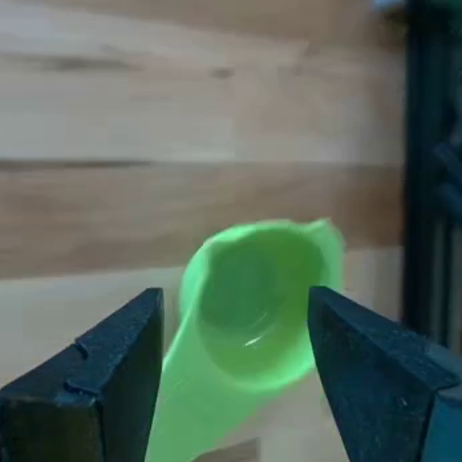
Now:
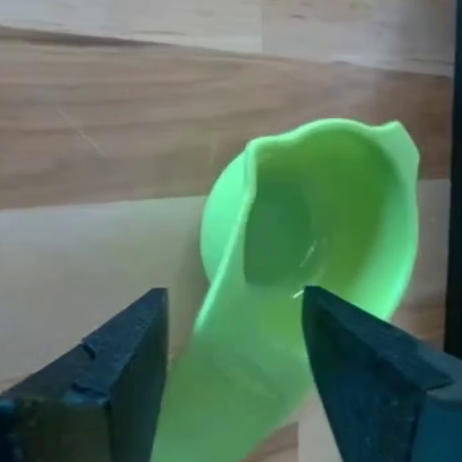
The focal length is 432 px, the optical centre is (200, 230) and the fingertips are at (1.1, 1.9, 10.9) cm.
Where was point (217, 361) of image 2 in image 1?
[180, 387]
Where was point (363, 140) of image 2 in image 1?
[294, 236]
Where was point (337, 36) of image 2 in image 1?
[300, 144]
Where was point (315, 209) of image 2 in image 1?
[271, 277]
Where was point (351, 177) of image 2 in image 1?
[296, 255]
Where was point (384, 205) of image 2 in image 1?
[315, 279]
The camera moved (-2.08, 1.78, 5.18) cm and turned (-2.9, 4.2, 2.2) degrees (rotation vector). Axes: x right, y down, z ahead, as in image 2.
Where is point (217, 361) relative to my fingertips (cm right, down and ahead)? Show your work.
Same point in image 1: (180, 387)
Lens distortion: small
Without the rotation = (180, 387) rotated by (2.9, -4.2, -2.2) degrees = (154, 365)
Parallax in x = 154 − 217 = -63 px
Pixels from centre = 154 − 200 = -46 px
Depth = (focal length × move right − pixels from centre × move ahead) ÷ parallax = (432 × (-2.08) − (-46) × 5.18) ÷ (-63) = (-898.56 − (-238.28)) ÷ (-63) = -660.28 ÷ (-63) = 10.5 cm
Right of the camera = (x − centre x) × depth ÷ focal length = (217 − 200) × 10.5 ÷ 432 = 0.4 cm
Down from the camera = (y − centre y) × depth ÷ focal length = (361 − 230) × 10.5 ÷ 432 = 3.2 cm
From the fingertips = (right, down, depth) − fingertips = (0.4, 3.2, 10.5) − (1.1, 1.9, 10.9) = (-0.7, 1.3, -0.4) cm
Would the fingertips close on that exact spot? maybe
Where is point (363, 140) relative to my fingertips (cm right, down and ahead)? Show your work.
Same point in image 1: (294, 236)
Lens distortion: small
Without the rotation = (294, 236) rotated by (2.9, -4.2, -2.2) degrees = (261, 211)
Parallax in x = 261 − 363 = -102 px
Pixels from centre = 261 − 200 = 61 px
Depth = (focal length × move right − pixels from centre × move ahead) ÷ parallax = (432 × (-2.08) − 61 × 5.18) ÷ (-102) = (-898.56 − 315.98) ÷ (-102) = -1214.54 ÷ (-102) = 11.9 cm
Right of the camera = (x − centre x) × depth ÷ focal length = (363 − 200) × 11.9 ÷ 432 = 4.5 cm
Down from the camera = (y − centre y) × depth ÷ focal length = (140 − 230) × 11.9 ÷ 432 = -2.5 cm
From the fingertips = (right, down, depth) − fingertips = (4.5, -2.5, 11.9) − (1.1, 1.9, 10.9) = (3.4, -4.4, 1.0) cm
Would the fingertips close on that exact spot? no
